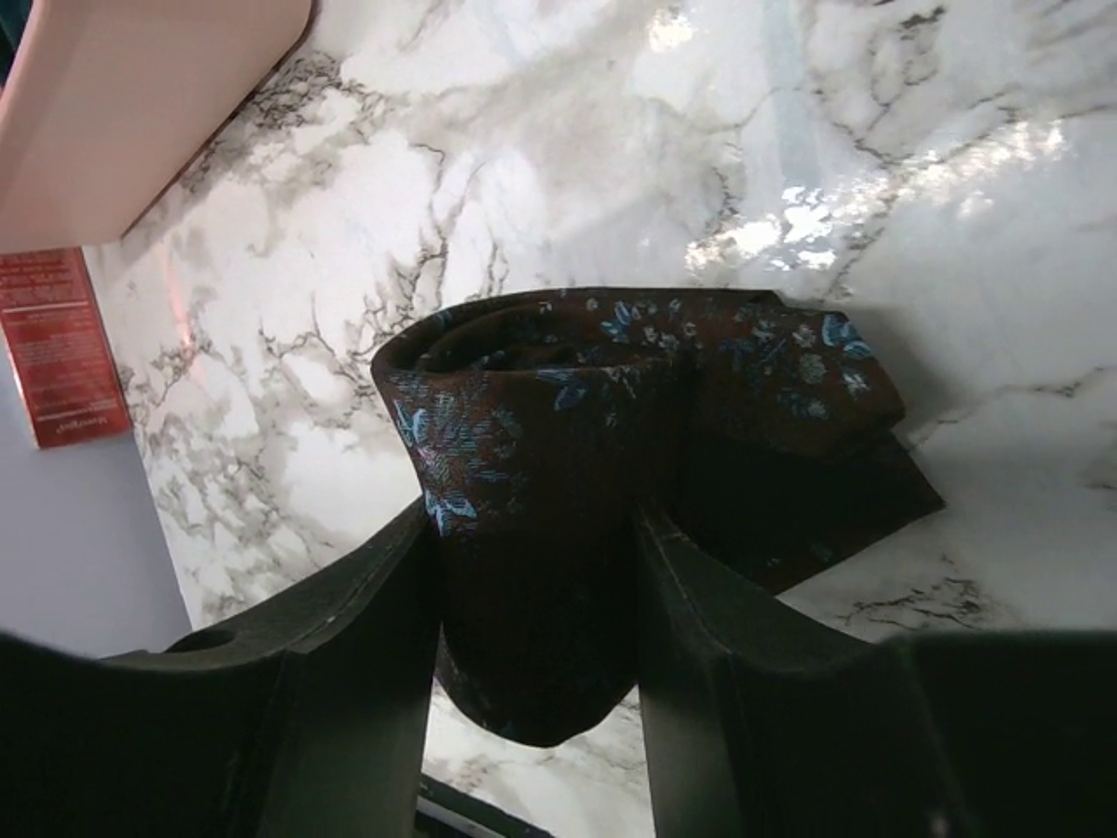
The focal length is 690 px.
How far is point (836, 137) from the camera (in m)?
0.138
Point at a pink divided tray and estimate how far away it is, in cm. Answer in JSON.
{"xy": [123, 86], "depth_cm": 23.7}
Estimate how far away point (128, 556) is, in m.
0.517
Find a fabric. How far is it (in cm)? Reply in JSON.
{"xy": [552, 411], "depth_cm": 11.2}
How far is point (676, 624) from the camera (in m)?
0.086
